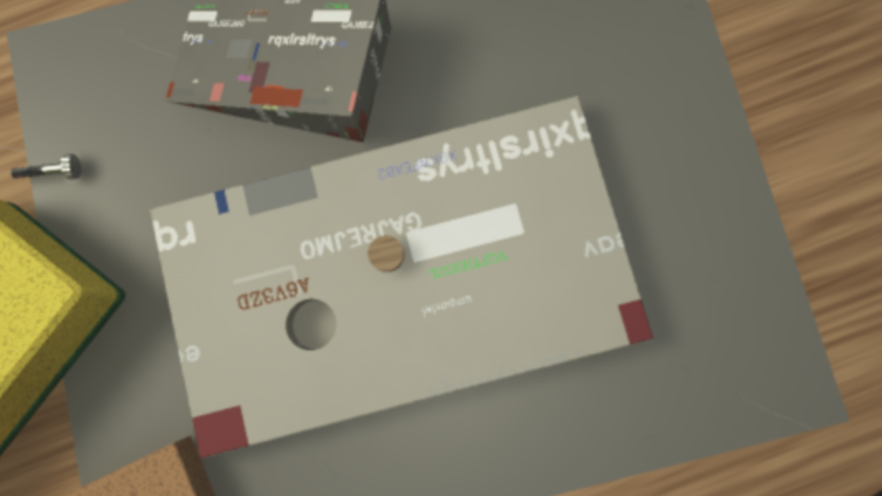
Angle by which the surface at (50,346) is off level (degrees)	89
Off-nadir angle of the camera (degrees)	6
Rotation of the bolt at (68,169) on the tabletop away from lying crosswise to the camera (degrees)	7
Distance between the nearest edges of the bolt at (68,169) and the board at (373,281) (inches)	1.4
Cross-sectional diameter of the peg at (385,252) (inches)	0.5
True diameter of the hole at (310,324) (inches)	0.7
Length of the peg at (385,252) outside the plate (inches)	0.3
